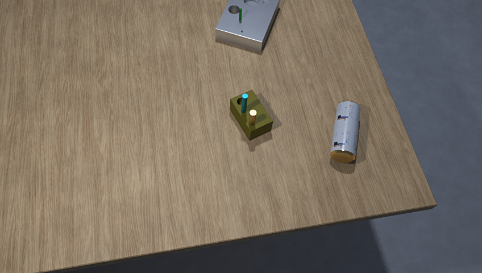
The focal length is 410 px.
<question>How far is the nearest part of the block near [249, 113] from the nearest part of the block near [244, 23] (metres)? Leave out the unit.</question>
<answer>0.147</answer>
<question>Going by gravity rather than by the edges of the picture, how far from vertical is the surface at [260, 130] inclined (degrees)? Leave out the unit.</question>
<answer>0</answer>
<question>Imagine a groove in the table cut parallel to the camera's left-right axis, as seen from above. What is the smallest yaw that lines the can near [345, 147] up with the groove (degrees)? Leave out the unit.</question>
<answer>77</answer>
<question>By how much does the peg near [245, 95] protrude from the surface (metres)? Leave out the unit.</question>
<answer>0.059</answer>
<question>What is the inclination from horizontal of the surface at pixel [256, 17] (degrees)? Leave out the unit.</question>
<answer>0</answer>
